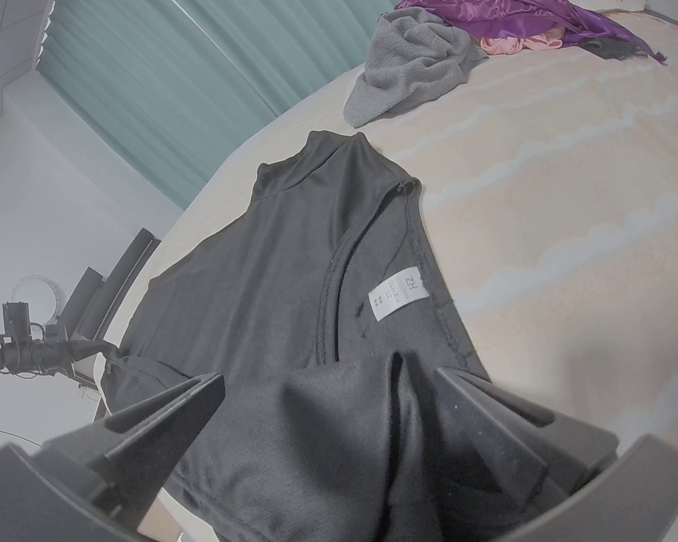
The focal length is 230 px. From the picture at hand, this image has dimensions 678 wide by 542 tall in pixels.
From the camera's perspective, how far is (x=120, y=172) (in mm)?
1505

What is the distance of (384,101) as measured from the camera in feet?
0.812

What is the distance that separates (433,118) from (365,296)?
20.8cm

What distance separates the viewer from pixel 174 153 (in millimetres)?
1680

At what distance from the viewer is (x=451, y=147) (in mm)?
167

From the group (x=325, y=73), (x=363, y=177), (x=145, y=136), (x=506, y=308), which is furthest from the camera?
(x=145, y=136)

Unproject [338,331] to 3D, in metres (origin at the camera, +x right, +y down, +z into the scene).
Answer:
(0.000, 0.034, 0.128)

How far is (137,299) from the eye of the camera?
0.512 m

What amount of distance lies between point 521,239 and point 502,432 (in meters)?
0.094

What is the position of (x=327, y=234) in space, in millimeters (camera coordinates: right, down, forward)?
(-9, -29, 182)

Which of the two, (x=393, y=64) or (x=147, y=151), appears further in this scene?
(x=147, y=151)

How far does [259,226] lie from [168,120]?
2140 millimetres

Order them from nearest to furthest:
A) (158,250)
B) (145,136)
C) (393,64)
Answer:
(393,64), (158,250), (145,136)

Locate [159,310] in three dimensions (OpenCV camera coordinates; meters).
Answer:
(-0.299, 0.069, 0.315)

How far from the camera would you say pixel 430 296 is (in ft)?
0.368

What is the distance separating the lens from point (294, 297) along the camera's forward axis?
6.40 inches

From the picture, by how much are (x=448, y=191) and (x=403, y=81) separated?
0.178 meters

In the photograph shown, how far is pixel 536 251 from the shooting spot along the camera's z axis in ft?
0.306

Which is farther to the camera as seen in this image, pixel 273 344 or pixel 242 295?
pixel 242 295

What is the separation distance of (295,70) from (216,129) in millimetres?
805

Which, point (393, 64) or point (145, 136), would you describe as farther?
point (145, 136)

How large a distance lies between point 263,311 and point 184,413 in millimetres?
115

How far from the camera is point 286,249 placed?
0.205 meters
